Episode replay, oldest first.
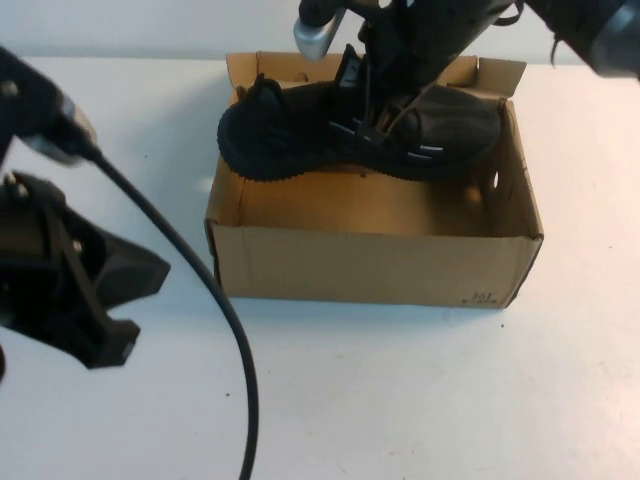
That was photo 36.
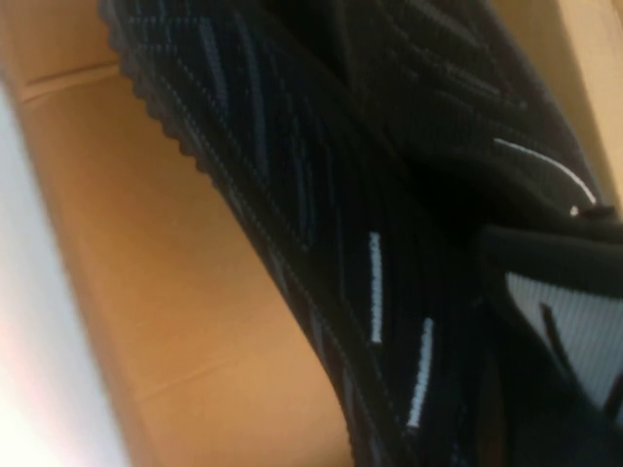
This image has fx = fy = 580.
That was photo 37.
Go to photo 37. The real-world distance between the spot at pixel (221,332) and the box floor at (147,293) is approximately 48 millimeters.
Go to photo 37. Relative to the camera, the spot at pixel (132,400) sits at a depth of 322 millimeters.
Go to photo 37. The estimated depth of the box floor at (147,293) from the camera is 326 millimeters.
